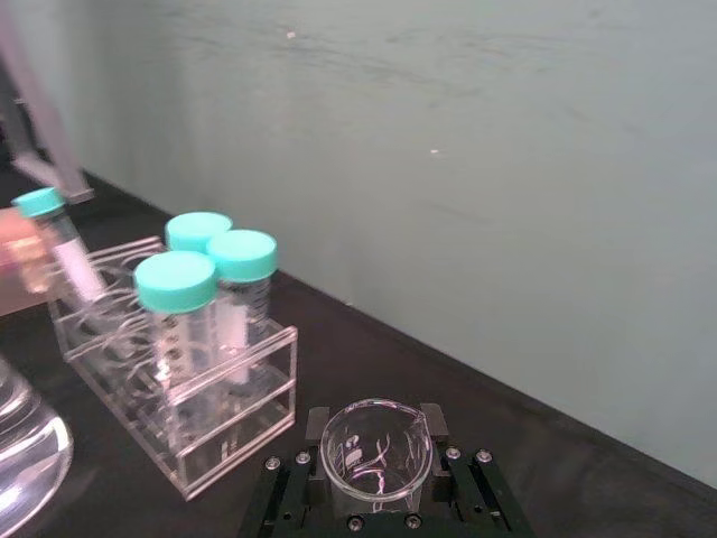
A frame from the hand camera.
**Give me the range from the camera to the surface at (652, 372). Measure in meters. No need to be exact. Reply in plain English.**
Looking through the camera, the surface at (652, 372) is about 0.62 meters away.

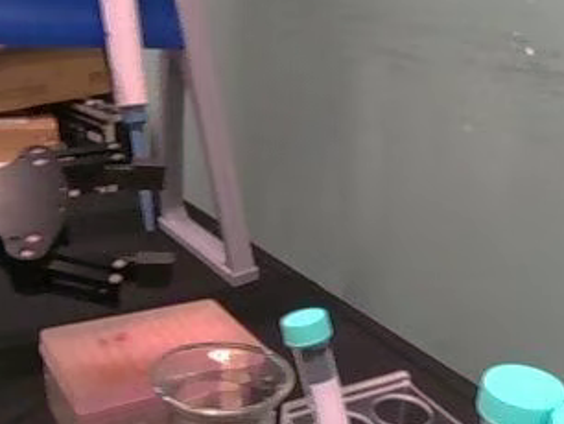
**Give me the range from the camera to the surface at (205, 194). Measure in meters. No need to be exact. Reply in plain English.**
Looking through the camera, the surface at (205, 194) is about 1.65 meters away.

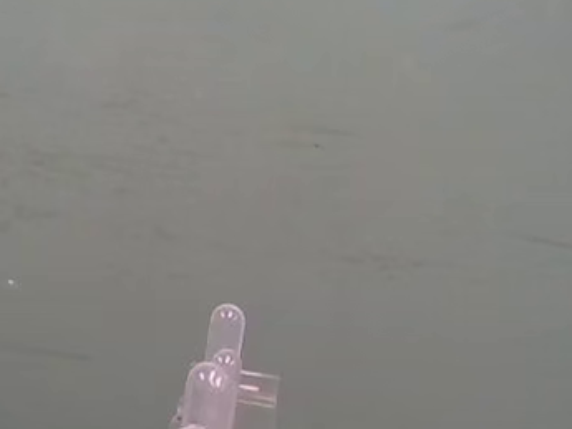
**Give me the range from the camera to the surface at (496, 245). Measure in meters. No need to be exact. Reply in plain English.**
Looking through the camera, the surface at (496, 245) is about 0.77 meters away.

